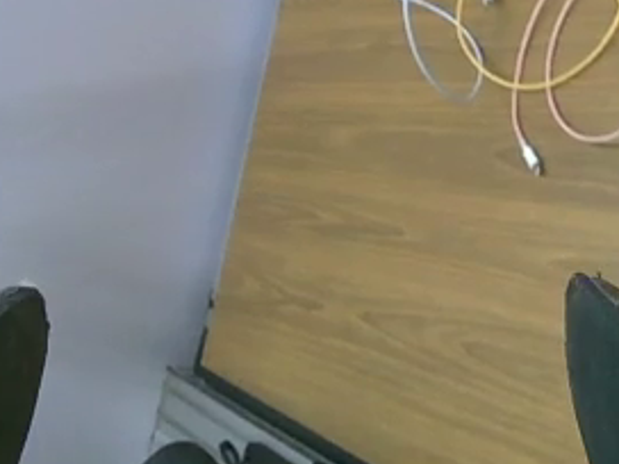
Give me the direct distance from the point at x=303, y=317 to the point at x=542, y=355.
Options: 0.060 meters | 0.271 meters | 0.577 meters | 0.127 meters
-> 0.271 meters
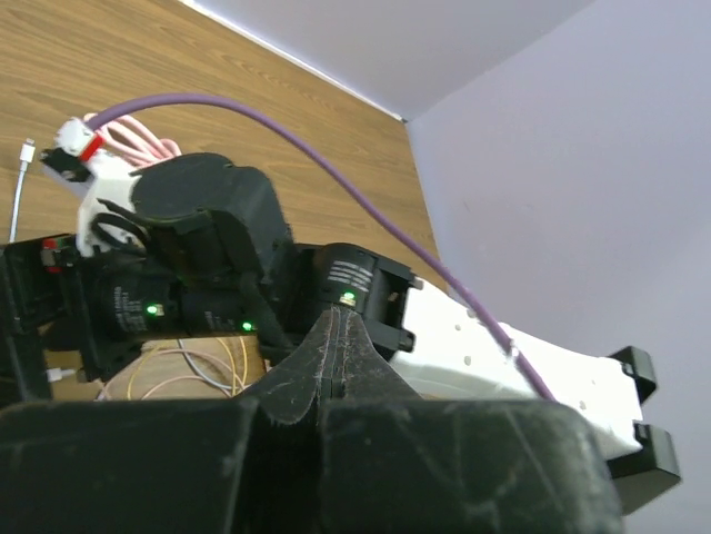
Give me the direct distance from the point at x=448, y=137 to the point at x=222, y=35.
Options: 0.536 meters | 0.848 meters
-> 0.536 meters
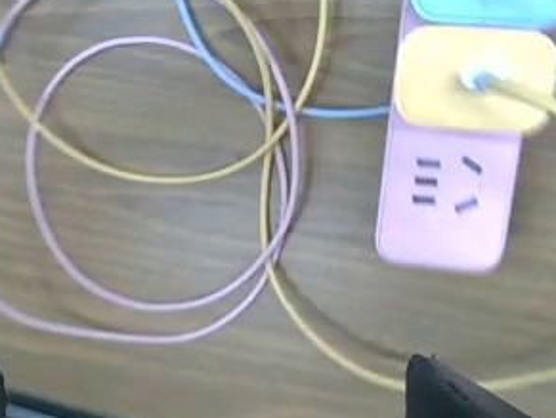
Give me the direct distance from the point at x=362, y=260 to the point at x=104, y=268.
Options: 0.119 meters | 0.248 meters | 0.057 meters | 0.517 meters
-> 0.119 meters
